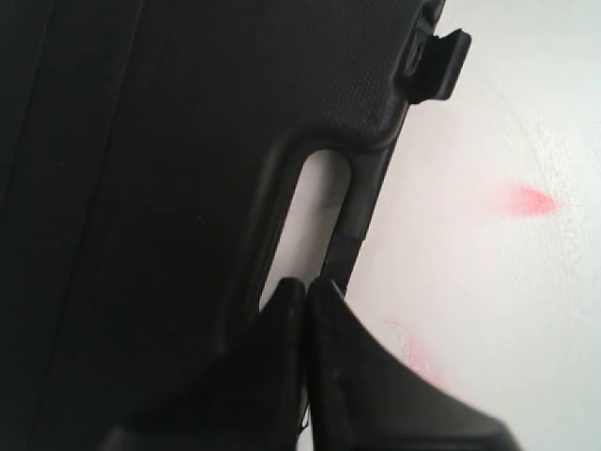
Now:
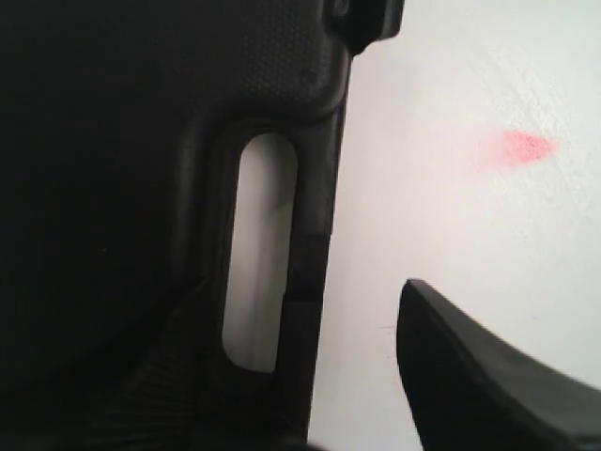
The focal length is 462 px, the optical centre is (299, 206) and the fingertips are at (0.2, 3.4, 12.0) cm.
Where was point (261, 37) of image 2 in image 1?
[345, 83]
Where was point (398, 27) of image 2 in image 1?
[450, 94]
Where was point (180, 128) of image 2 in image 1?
[270, 138]
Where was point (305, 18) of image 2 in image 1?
[381, 75]
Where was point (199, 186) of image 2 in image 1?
[274, 183]
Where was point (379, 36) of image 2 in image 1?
[434, 97]
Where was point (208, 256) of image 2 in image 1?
[267, 236]
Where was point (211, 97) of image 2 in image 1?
[298, 120]
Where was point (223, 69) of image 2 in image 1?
[312, 102]
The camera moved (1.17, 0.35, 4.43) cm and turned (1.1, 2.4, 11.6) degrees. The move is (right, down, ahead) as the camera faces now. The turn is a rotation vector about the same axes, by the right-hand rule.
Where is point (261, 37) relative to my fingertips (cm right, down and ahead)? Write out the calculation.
In image 1: (345, 83)
Lens distortion: small
Corrected for the turn = (345, 83) rotated by (-1.1, -2.4, -11.6) degrees = (301, 88)
Shift in y = 88 - 37 = 51 px
Pixels from centre = 88 - 206 = -118 px
Depth = (focal length * move down - pixels from centre * move ahead) / shift = (462 * 0.35 - (-118) * 4.43) / 51 = (161.7 - (-522.74)) / 51 = 684.44 / 51 = 13.4 cm
Right of the camera = (x - centre x) * depth / focal length = (261 - 299) * 13.4 / 462 = -1.1 cm
Down from the camera = (y - centre y) * depth / focal length = (37 - 206) * 13.4 / 462 = -4.9 cm
From the fingertips = (right, down, depth) - fingertips = (-1.1, -4.9, 13.4) - (0.2, 3.4, 12.0) = (-1.3, -8.3, 1.4) cm
Is that point where the fingertips would close? no
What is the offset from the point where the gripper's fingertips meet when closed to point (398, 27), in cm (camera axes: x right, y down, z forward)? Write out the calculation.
In image 1: (450, 94)
Lens distortion: small
Corrected for the turn = (450, 94) rotated by (-1.1, -2.4, -11.6) degrees = (404, 79)
Shift in y = 79 - 27 = 52 px
Pixels from centre = 79 - 206 = -127 px
Depth = (focal length * move down - pixels from centre * move ahead) / shift = (462 * 0.35 - (-127) * 4.43) / 52 = (161.7 - (-562.61)) / 52 = 724.31 / 52 = 13.9 cm
Right of the camera = (x - centre x) * depth / focal length = (398 - 299) * 13.9 / 462 = 3.0 cm
Down from the camera = (y - centre y) * depth / focal length = (27 - 206) * 13.9 / 462 = -5.4 cm
From the fingertips = (right, down, depth) - fingertips = (3.0, -5.4, 13.9) - (0.2, 3.4, 12.0) = (2.8, -8.8, 1.9) cm
Is that point where the fingertips would close? no
